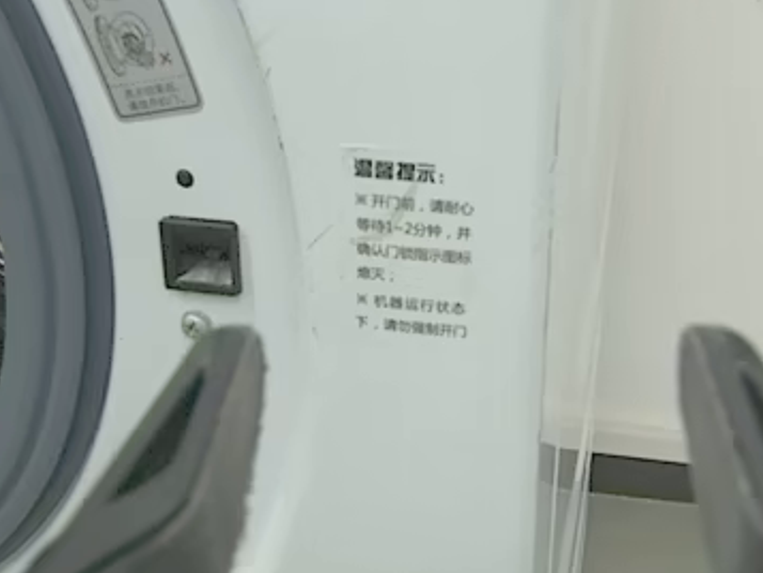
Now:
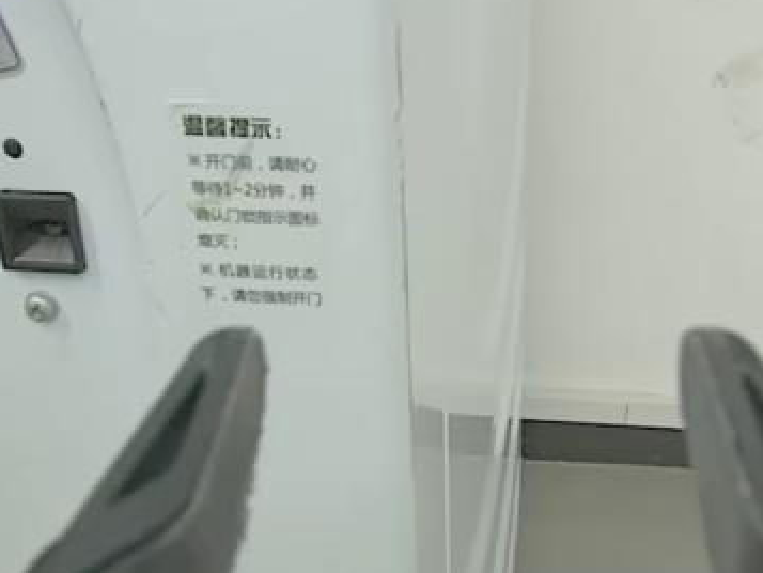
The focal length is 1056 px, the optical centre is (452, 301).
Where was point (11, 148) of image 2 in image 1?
[183, 178]
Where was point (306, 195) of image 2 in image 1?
[462, 236]
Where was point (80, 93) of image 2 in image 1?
[258, 132]
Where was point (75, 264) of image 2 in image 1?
[232, 286]
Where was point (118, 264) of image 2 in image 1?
[273, 288]
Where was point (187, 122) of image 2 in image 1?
[358, 165]
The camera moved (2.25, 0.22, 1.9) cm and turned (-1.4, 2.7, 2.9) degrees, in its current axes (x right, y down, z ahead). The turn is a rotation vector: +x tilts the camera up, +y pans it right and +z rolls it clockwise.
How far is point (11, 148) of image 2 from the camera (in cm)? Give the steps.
Same point in image 1: (183, 178)
Lens distortion: small
Without the rotation = (183, 178) rotated by (1.4, -2.7, -2.9) degrees = (122, 165)
Parallax in x = 122 - 11 = 111 px
Pixels from centre = 122 - 452 = -330 px
Depth = (focal length * move right - pixels from centre * move ahead) / parallax = (1056 * 2.25 - (-330) * 1.9) / 111 = (2376 - (-627)) / 111 = 3003 / 111 = 27.1 cm
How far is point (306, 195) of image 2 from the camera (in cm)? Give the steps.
Same point in image 1: (462, 236)
Lens distortion: small
Without the rotation = (462, 236) rotated by (1.4, -2.7, -2.9) degrees = (408, 211)
Parallax in x = 408 - 306 = 102 px
Pixels from centre = 408 - 452 = -44 px
Depth = (focal length * move right - pixels from centre * move ahead) / parallax = (1056 * 2.25 - (-44) * 1.9) / 102 = (2376 - (-83.6)) / 102 = 2459.6 / 102 = 24.1 cm
